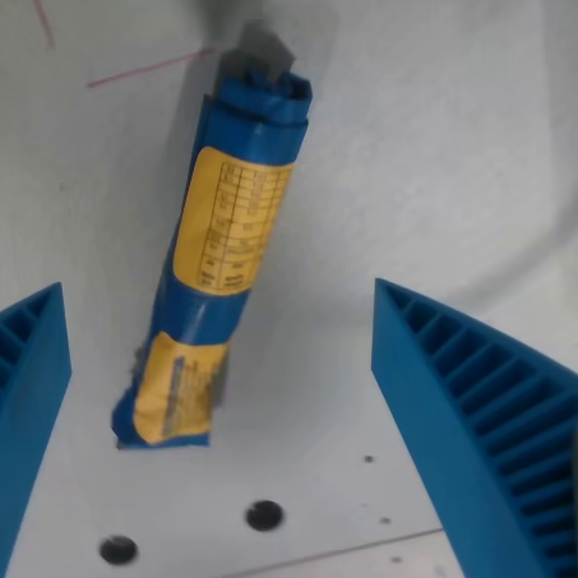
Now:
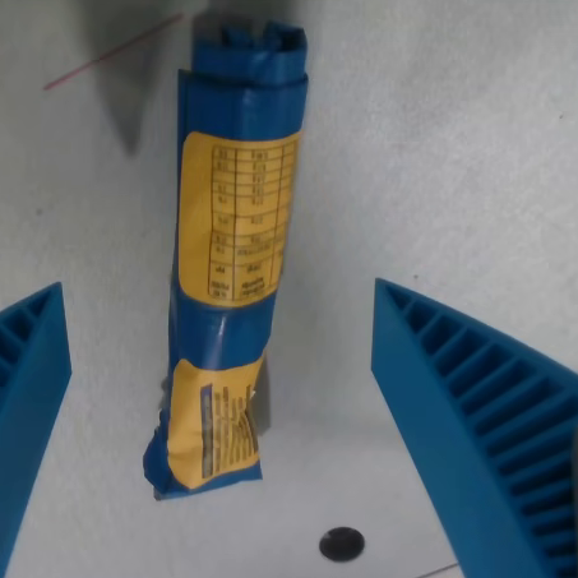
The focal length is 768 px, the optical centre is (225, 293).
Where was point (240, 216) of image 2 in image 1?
[235, 222]
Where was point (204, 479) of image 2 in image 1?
[162, 436]
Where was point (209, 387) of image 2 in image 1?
[182, 358]
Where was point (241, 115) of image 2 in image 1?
[251, 142]
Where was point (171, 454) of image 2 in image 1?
[137, 412]
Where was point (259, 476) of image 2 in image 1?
[207, 444]
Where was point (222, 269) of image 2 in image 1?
[212, 262]
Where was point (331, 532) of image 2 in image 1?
[255, 504]
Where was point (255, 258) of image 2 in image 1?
[240, 258]
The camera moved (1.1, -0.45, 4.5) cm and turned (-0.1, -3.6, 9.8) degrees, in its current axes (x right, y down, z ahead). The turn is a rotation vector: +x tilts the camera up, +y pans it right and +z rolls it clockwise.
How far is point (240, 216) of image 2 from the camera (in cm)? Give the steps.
Same point in image 1: (235, 222)
Lens distortion: small
With the camera's turn undone = (235, 222) rotated by (0.1, 3.6, -9.8) degrees = (271, 216)
Shift in x = 271 - 240 = 31 px
Pixels from centre = 271 - 225 = 46 px
Depth = (focal length · move right - pixels from centre · move ahead) / shift = (768 · 1.1 - 46 · 4.5) / 31 = (844.8 - 207) / 31 = 637.8 / 31 = 20.6 cm
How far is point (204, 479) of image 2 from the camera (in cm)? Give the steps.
Same point in image 1: (162, 436)
Lens distortion: small
With the camera's turn undone = (162, 436) rotated by (0.1, 3.6, -9.8) degrees = (235, 439)
Shift in y = 439 - 479 = -40 px
Pixels from centre = 439 - 293 = 146 px
Depth = (focal length · move down - pixels from centre · move ahead) / shift = (768 · (-0.45) - 146 · 4.5) / (-40) = (-345.6 - 657) / (-40) = -1002.6 / (-40) = 25.1 cm
